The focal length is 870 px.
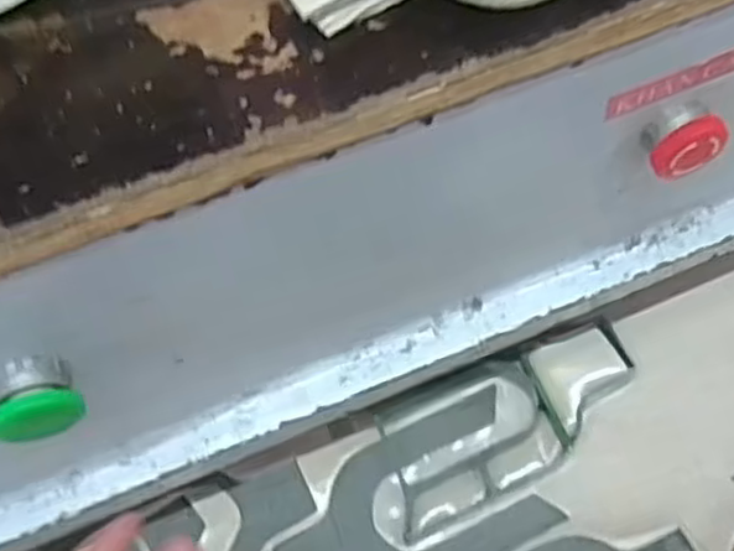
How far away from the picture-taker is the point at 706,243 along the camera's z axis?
52.0 cm

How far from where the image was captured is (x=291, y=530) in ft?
1.89

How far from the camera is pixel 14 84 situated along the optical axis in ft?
1.17

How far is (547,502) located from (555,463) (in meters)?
0.03

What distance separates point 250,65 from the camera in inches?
13.58

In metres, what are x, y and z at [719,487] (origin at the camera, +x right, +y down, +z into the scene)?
(0.227, 0.136, 0.529)

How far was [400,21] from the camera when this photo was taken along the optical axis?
0.35m

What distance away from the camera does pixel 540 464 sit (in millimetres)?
562

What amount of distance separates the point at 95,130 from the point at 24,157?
1.06 inches

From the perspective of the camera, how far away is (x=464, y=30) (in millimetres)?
338

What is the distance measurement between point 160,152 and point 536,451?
0.35 meters

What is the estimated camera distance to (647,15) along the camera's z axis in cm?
33.7

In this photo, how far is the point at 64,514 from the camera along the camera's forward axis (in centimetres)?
50.5

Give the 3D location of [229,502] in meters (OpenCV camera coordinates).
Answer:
(-0.088, 0.152, 0.591)

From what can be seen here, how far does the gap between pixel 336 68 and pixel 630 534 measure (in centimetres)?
36.3

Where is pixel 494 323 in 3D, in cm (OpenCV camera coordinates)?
(7.8, 3.0, 51.5)
